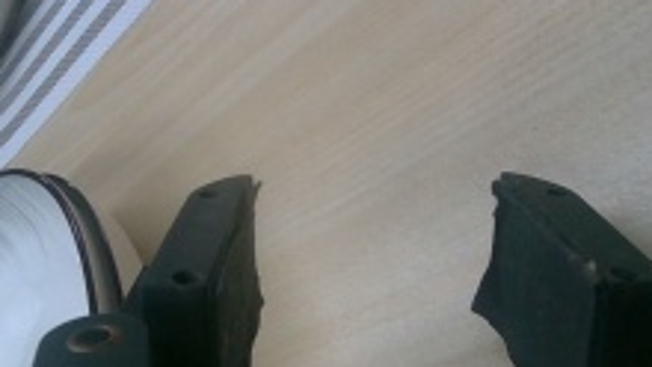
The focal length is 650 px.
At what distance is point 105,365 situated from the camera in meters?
0.06

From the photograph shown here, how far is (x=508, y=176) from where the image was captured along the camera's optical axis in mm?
107

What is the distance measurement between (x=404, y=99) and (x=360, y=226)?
1.24 inches

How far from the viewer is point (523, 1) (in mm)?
134

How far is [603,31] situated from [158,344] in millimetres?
97

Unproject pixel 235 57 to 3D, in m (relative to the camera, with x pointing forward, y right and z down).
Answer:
(0.204, -0.029, -0.040)

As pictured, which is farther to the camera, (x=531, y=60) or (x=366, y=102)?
(x=366, y=102)

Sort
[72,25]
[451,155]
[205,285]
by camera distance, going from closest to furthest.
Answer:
[205,285], [451,155], [72,25]

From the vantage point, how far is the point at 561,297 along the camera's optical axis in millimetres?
76

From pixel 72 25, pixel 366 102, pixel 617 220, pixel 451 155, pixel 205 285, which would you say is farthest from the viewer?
pixel 72 25

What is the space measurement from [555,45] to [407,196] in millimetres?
44

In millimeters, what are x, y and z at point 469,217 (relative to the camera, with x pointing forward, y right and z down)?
(132, 29, 7)

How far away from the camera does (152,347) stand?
0.07 m

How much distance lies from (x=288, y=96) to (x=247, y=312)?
0.324 ft

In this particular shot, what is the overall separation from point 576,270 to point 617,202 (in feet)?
0.15

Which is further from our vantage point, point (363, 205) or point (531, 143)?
point (363, 205)

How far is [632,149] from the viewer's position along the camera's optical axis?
0.11 meters

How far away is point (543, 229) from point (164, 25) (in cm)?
19.7

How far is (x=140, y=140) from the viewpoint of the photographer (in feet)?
0.78

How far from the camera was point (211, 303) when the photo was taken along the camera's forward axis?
0.239 feet

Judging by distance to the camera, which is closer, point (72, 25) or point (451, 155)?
point (451, 155)

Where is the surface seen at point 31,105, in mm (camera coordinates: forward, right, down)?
(327, -151, -40)

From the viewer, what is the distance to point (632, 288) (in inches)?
2.65
